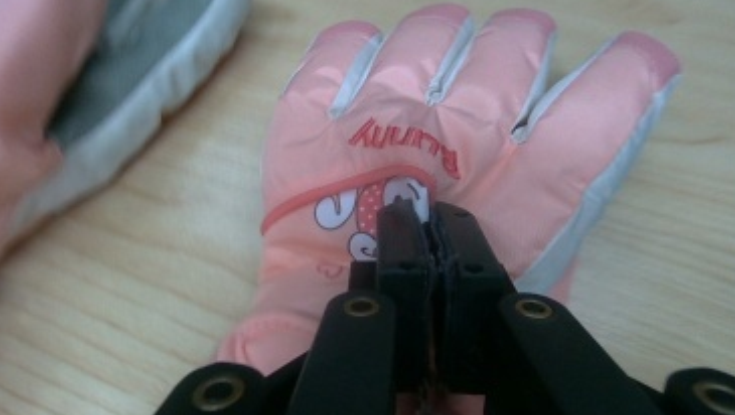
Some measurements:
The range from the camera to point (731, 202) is 0.159 m.
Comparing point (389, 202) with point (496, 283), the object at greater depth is point (389, 202).
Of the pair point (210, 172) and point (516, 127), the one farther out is point (210, 172).
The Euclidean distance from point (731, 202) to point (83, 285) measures 0.227 m.
